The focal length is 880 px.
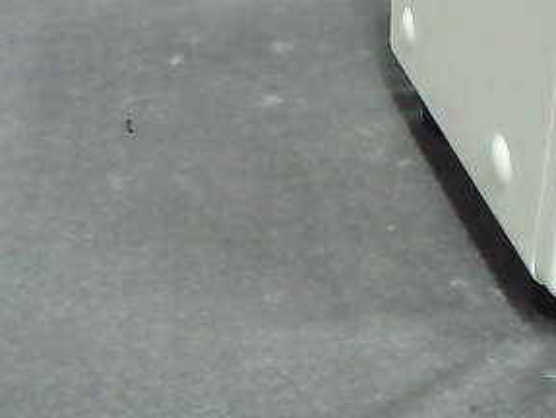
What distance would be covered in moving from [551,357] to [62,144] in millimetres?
265

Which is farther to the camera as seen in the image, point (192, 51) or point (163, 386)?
point (192, 51)

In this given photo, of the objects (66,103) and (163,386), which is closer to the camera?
(163,386)

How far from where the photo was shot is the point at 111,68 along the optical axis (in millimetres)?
521

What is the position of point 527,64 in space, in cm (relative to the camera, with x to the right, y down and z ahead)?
(7.5, -4.3, 26.6)

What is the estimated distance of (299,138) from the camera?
436 mm

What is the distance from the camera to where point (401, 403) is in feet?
0.917

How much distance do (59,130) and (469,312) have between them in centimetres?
24.5

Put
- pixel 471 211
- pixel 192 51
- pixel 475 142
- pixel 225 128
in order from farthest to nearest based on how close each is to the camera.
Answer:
pixel 192 51, pixel 225 128, pixel 471 211, pixel 475 142

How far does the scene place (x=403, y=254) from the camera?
34.8cm

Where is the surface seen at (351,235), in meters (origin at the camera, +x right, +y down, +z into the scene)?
(0.030, 0.011, 0.362)

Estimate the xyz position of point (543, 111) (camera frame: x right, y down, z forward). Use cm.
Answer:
(7.8, -2.9, 25.8)

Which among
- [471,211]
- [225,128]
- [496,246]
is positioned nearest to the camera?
[496,246]

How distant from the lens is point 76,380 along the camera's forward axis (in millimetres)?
298

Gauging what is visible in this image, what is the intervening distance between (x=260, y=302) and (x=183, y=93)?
19.3 cm

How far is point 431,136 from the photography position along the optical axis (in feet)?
1.403

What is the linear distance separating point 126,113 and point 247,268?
0.160 m

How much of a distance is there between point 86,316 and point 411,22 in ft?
0.632

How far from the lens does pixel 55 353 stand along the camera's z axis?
1.020 ft

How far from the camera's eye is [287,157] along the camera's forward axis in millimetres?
420

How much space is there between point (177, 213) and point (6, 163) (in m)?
0.102

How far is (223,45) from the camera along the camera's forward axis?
54.2 centimetres
